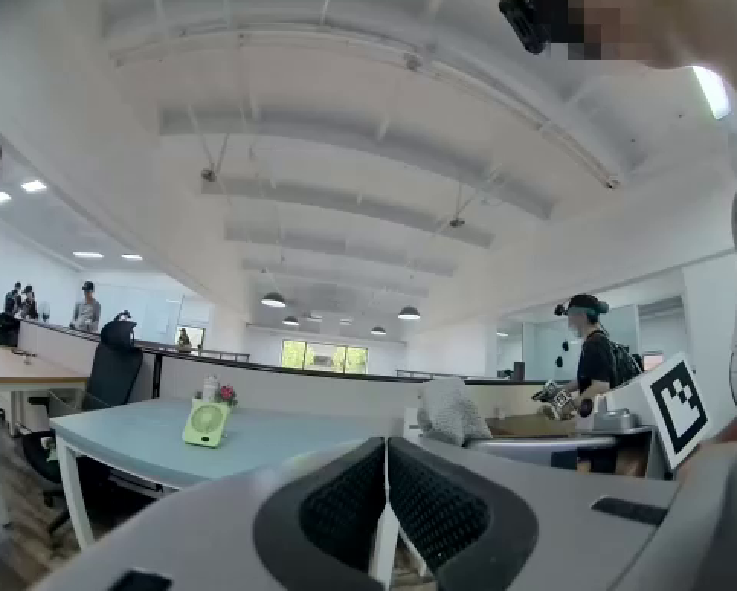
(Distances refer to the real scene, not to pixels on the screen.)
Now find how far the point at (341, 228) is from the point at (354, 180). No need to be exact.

4 feet

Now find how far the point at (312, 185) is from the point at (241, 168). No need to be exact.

4 feet

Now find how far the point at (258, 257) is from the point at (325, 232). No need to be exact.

7 feet

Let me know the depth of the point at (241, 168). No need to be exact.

10 feet

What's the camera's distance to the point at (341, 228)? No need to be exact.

15 feet

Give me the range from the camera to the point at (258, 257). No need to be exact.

18 feet

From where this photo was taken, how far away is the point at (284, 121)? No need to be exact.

8 feet

